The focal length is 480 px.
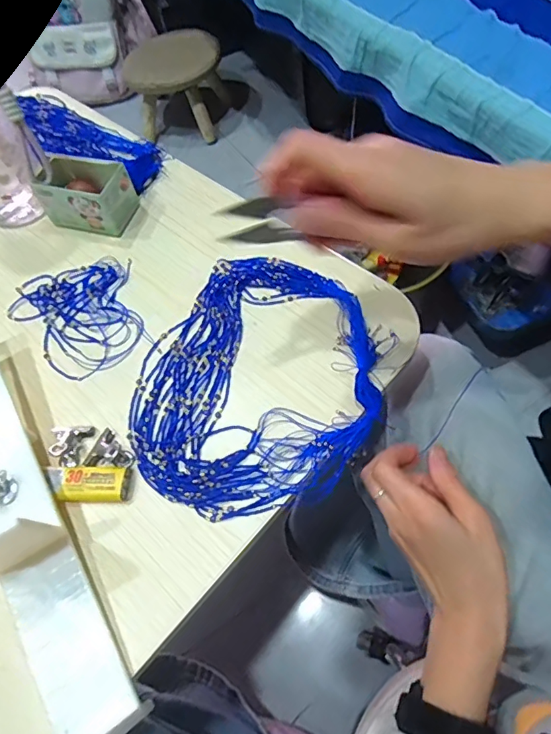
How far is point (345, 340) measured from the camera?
0.368 m

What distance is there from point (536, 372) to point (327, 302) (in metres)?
0.668

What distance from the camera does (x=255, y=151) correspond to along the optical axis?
47.10 inches

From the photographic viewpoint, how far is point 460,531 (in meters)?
0.314

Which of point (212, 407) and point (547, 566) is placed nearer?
point (212, 407)

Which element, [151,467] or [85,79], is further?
[85,79]

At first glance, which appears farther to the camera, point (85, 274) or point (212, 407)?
point (85, 274)

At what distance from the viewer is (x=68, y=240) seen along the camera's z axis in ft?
1.490

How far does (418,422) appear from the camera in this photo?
40.7 centimetres

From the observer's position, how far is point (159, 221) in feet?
1.493

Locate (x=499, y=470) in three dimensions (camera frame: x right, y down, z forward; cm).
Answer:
(18.5, 8.5, 39.4)

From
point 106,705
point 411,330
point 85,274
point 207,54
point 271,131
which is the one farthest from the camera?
point 271,131

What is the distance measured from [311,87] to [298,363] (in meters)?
0.869

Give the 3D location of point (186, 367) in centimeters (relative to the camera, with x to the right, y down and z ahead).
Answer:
(-6.9, 0.0, 37.2)

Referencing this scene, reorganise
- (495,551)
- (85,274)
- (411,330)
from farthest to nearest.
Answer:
(85,274), (411,330), (495,551)

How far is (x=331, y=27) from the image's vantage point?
707 millimetres

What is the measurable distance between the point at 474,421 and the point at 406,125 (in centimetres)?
47.0

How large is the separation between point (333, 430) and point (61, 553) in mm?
192

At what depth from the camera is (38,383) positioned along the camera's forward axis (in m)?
0.379

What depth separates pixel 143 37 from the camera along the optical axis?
1.330 meters

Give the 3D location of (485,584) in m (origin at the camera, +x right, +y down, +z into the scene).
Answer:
(0.133, 0.138, 0.303)

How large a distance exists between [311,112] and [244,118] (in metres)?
0.290

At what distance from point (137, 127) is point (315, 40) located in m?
0.715
